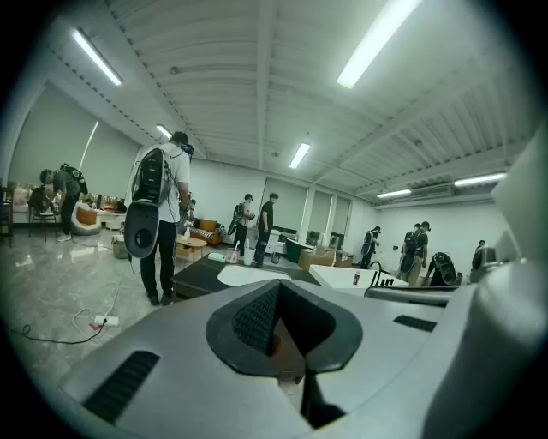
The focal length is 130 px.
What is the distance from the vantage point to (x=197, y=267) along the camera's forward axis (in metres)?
0.620

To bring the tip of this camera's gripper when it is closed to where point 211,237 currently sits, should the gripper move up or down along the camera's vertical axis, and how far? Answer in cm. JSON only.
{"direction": "down", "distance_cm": 48.0}

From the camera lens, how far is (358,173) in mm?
3178

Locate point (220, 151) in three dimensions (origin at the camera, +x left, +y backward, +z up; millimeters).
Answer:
(1771, -3582, 2057)

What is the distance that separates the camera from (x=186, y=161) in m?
0.987

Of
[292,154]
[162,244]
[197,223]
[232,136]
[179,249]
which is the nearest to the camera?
[162,244]

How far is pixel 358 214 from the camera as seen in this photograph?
452.1 centimetres

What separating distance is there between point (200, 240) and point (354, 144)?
11.373 ft

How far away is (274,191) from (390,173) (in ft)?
11.454

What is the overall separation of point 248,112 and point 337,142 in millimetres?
1778

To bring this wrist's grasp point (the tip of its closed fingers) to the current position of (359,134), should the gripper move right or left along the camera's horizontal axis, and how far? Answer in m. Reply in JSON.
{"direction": "right", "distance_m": 1.426}

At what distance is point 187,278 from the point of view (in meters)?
0.491

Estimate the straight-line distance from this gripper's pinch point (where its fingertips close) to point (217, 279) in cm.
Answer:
61.1

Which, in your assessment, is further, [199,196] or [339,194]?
[339,194]

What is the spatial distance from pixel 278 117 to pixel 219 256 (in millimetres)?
2320

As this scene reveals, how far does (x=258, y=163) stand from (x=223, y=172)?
1.191 metres

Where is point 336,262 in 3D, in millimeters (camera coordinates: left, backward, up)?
(-1804, -3669, -1400)

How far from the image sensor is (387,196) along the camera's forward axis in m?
3.833

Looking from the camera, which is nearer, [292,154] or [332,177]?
[292,154]

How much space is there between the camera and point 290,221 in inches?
173.94

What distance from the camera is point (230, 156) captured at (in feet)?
12.606

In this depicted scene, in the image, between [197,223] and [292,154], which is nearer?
[292,154]

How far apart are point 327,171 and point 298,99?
223.3 centimetres

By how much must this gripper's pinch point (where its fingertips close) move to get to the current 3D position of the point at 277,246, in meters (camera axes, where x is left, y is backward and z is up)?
(-0.005, -3.996, -0.886)

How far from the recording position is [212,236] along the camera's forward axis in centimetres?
328.4

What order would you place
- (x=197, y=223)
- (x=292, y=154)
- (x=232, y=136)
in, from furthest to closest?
(x=197, y=223)
(x=292, y=154)
(x=232, y=136)

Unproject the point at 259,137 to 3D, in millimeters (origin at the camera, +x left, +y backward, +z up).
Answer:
(371, -2349, 1606)
